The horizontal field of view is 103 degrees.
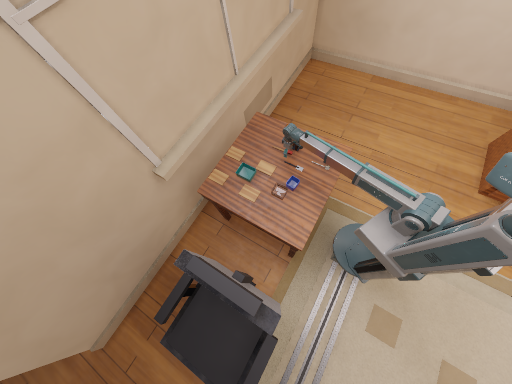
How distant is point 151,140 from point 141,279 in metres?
1.30

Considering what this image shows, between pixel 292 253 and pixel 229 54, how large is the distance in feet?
5.35

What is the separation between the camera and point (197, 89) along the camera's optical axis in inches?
55.86

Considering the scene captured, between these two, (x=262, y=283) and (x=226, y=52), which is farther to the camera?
(x=262, y=283)

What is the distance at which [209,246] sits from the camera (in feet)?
6.62

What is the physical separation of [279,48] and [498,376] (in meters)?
3.25

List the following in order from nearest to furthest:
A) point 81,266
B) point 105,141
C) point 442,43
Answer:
1. point 105,141
2. point 81,266
3. point 442,43

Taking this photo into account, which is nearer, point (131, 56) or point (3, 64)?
point (3, 64)

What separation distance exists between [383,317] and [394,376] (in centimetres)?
36.9

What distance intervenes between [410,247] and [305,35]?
2835 millimetres

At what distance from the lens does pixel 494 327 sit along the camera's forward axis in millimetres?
1532

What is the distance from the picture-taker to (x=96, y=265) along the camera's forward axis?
1.34 m

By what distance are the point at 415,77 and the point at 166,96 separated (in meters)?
2.97

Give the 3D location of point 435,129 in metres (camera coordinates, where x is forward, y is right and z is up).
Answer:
(2.315, 2.050, 0.714)

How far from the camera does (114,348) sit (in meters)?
1.74

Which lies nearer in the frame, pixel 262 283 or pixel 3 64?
pixel 3 64

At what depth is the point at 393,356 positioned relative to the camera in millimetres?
1520

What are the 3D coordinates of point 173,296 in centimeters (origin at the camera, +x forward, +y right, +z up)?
(117.4, -47.8, -60.5)

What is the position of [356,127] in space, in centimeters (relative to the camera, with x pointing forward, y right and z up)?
(243.2, 120.5, 77.4)

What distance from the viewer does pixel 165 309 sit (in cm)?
115.0

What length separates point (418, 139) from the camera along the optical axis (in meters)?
2.28

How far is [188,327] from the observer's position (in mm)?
1260

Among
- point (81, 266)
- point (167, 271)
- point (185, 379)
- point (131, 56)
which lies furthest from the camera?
point (167, 271)
